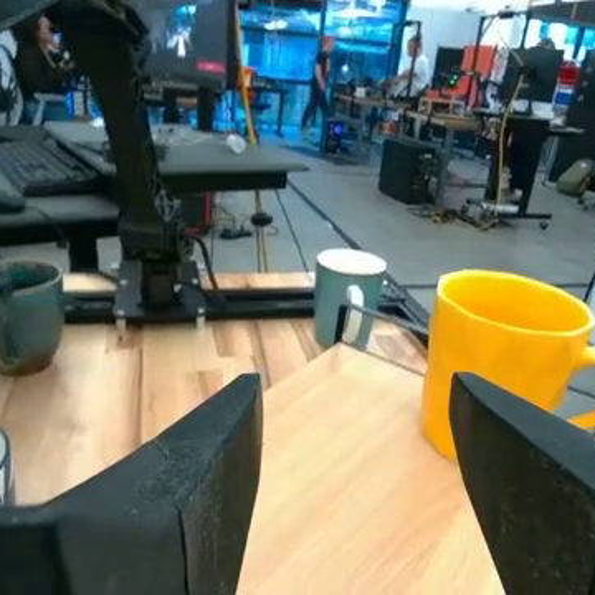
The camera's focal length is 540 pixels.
remaining stroke from fingertips to the orange mug seen at x=514, y=364	15.7 cm.
the orange mug seen at x=514, y=364 left-right offset relative to the gripper	Right by 9.6 cm.
